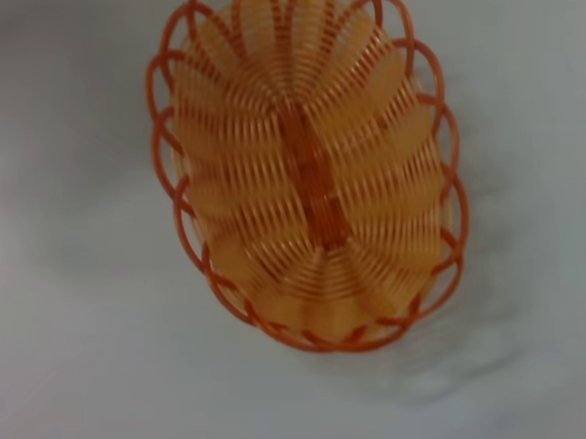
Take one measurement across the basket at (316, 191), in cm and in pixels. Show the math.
Real size: about 14.0 cm
Edges: (157, 175), (459, 147)
Size in the image = sqrt((459 - 157)^2 + (175 - 147)^2) = 303 px
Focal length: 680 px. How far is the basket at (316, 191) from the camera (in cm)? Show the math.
Distance from the camera = focal length * real size / size in the image = 680 * 14.0 / 303 = 31.4 cm
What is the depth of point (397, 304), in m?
0.28
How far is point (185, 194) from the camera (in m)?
0.29
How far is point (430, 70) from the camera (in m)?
0.34
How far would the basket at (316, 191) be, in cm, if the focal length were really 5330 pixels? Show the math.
Distance from the camera = focal length * real size / size in the image = 5330 * 14.0 / 303 = 246.3 cm
